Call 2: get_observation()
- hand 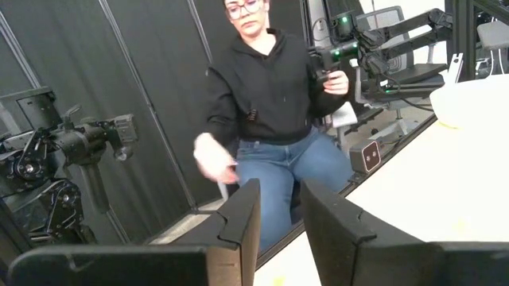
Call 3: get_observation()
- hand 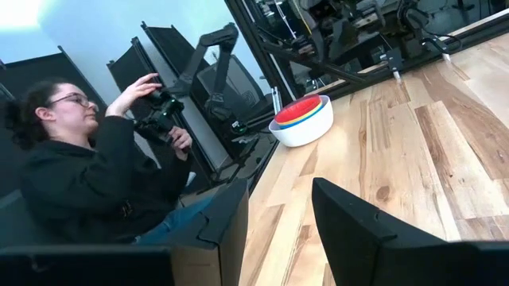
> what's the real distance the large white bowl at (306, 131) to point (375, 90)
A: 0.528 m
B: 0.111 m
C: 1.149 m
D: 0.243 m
D
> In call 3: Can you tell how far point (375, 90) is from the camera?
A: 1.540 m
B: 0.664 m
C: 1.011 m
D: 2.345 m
B
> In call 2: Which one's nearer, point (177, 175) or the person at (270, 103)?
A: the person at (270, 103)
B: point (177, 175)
A
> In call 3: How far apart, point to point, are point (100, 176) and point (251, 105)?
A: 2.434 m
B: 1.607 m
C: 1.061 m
A
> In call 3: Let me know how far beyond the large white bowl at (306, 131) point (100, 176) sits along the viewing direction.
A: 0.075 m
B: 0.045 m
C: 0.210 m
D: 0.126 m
D
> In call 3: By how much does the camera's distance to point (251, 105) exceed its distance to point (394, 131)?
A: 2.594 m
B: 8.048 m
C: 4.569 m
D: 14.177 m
A
